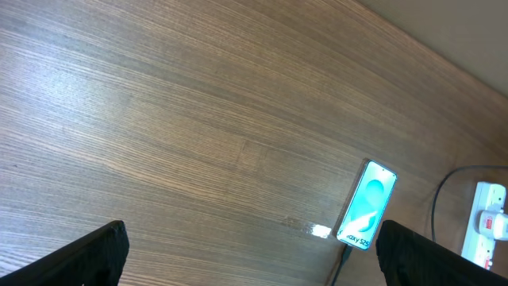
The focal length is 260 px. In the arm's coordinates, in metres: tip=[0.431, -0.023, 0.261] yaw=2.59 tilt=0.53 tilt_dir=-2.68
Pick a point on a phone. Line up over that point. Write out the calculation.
Phone: at (376, 182)
Going straight down, the gripper lands at: (195, 165)
Gap right in the image ~ 0.307 m
Gap up in the image ~ -0.035 m
Image right, in the arm's axes = (cos(yaw), sin(yaw)) = (cos(2.59), sin(2.59)) = (-0.852, 0.524)
Image up, in the arm's axes = (-sin(yaw), cos(yaw)) = (-0.524, -0.852)
Move = gap right * image right + gap up * image up = 0.307 * (-0.852, 0.524) + (-0.035) * (-0.524, -0.852) = (-0.243, 0.191) m
Goal = tip + move = (0.431, -0.023) + (-0.243, 0.191) = (0.188, 0.168) m
Length of the move = sqrt((-0.243)**2 + 0.191**2) = 0.309 m
Lined up already (within 0.02 m)? 0.309 >= 0.02, so no
